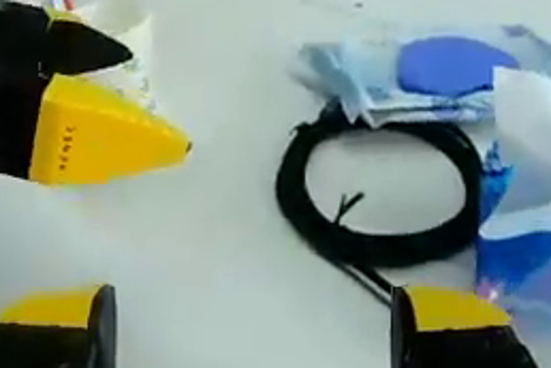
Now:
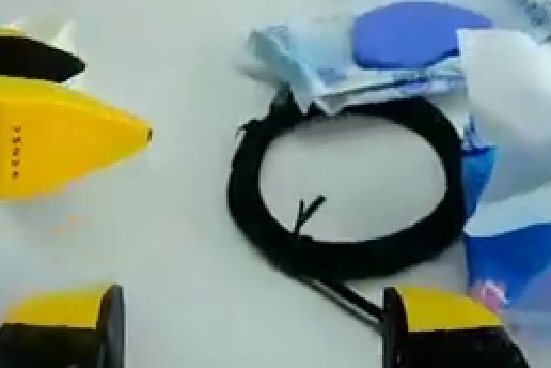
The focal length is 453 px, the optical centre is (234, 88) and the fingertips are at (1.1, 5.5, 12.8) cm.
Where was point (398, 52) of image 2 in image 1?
[435, 81]
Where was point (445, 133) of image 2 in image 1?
[468, 156]
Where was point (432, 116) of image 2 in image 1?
[459, 140]
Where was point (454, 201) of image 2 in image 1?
[472, 212]
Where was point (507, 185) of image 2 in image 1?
[518, 200]
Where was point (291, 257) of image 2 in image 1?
[330, 244]
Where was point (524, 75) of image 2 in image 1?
[543, 112]
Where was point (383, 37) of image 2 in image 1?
[424, 66]
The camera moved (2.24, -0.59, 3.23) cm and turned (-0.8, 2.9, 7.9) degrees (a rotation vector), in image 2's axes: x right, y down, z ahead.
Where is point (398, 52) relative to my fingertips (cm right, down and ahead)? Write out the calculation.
In image 1: (435, 81)
Lens distortion: too large to triangulate
Depth ≈ 28.1 cm
Right of the camera ≈ 10.7 cm
Down from the camera ≈ -2.4 cm
Offset = (right, down, depth) - fingertips = (10.7, -2.4, 28.1) - (1.1, 5.5, 12.8) = (9.6, -7.9, 15.3) cm
Between the fingers? no
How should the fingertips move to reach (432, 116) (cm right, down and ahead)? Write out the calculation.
In image 1: (459, 140)
Lens distortion: significant, but it mostly cancels in the depth
With the camera's turn undone = (459, 140) rotated by (0.8, -2.9, -7.9) degrees = (435, 103)
Disparity in y = 103 - 116 = -13 px
Pixels from centre = 103 - 88 = 15 px
Depth = (focal length × move down - pixels from centre × move ahead) / disparity = (453 × (-0.59) - 15 × 3.23) / (-13) = (-267.27 - 48.45) / (-13) = -315.72 / (-13) = 24.3 cm
Right of the camera ≈ 11.4 cm
Down from the camera ≈ 1.6 cm
Offset = (right, down, depth) - fingertips = (11.4, 1.6, 24.3) - (1.1, 5.5, 12.8) = (10.3, -3.9, 11.5) cm
Between the fingers? no
